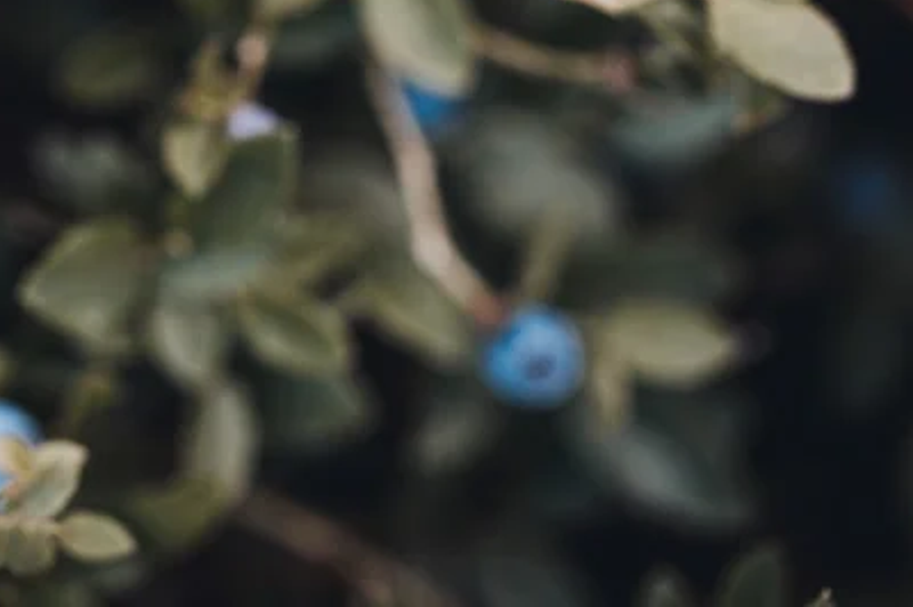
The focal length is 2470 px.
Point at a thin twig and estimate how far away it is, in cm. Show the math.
Pixel: (427, 204)
Edge pixels: (370, 67), (482, 325)
Size in pixels = √((482 − 370)² + (325 − 67)²) = 281 px
Real size ≈ 2.2 cm
Depth = focal length × real size / size in pixels = 2470 × 2.2 / 281 = 19.3 cm
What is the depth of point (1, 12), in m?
0.202
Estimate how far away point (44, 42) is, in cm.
20.1
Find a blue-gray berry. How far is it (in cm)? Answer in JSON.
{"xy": [535, 359], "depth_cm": 19.1}
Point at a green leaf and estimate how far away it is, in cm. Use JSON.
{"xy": [416, 12], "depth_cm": 18.3}
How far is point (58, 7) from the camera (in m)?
0.201
